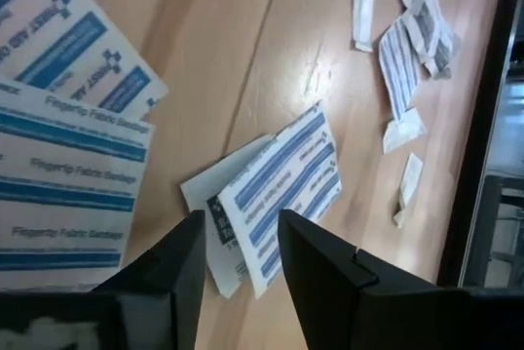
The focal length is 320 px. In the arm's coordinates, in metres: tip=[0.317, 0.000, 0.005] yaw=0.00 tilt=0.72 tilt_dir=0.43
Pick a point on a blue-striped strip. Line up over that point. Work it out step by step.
Blue-striped strip: at (256, 184)
Where the gripper would land: (222, 219)
Gap right in the picture ≈ 0.020 m
Gap up in the picture ≈ 0.012 m
Picture right, in the arm's axes = (cos(yaw), sin(yaw)) = (cos(0.00), sin(0.00)) = (1.000, 0.000)
Picture up, in the arm's axes = (-sin(yaw), cos(yaw)) = (0.000, 1.000)
Move = gap right × picture right + gap up × picture up = 0.020 × (1.000, 0.000) + 0.012 × (0.000, 1.000) = (0.020, 0.012) m
Goal = tip + move = (0.317, 0.000) + (0.020, 0.012) = (0.337, 0.012) m
Distance to move = √(0.020² + 0.012²) = 0.023 m
Lined up to begin with (within 0.02 m)? 0.023 ≥ 0.02, so no
